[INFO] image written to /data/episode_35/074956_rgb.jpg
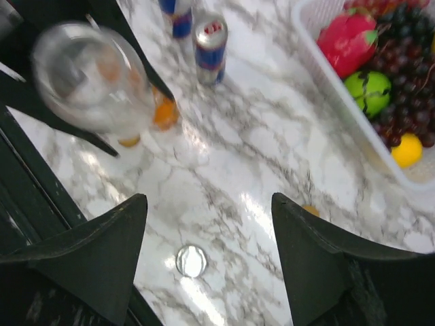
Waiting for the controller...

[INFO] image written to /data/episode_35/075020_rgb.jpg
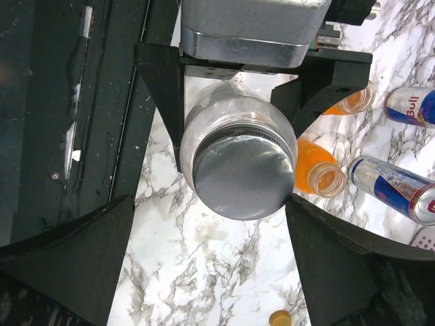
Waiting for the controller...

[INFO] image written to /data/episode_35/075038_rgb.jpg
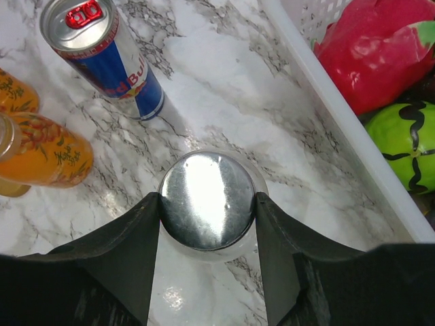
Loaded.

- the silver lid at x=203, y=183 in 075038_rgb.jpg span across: 4.7 centimetres.
